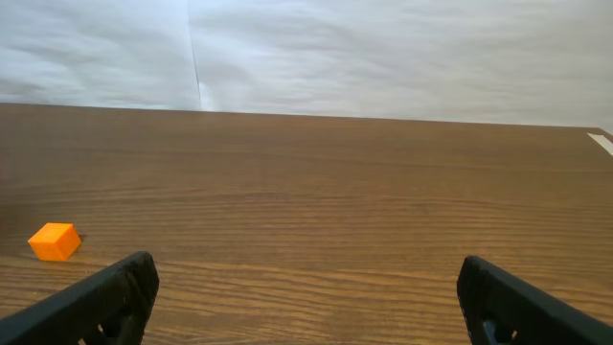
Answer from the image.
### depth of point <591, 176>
46.8 centimeters

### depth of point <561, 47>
53.5 centimeters

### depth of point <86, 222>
35.7 centimeters

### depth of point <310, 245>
33.7 centimeters

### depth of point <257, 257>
32.2 centimeters

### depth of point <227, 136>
54.3 centimeters

